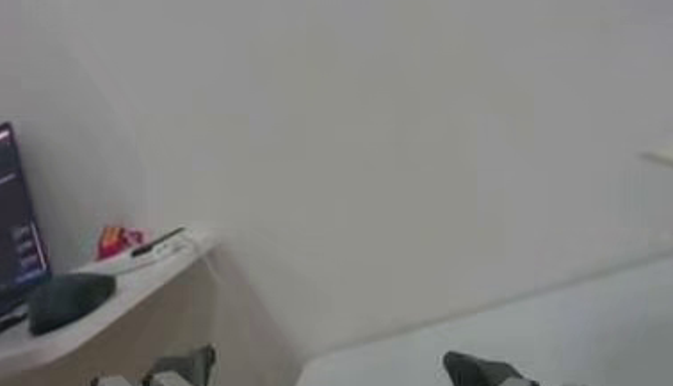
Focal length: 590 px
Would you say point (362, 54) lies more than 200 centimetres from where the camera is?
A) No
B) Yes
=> A
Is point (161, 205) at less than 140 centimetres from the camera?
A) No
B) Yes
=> B
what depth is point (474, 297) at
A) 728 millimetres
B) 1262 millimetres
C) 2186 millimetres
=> A
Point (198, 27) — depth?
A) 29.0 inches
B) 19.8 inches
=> A
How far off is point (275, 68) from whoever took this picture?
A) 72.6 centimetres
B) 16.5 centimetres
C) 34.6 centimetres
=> A
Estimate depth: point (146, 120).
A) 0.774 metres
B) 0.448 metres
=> A
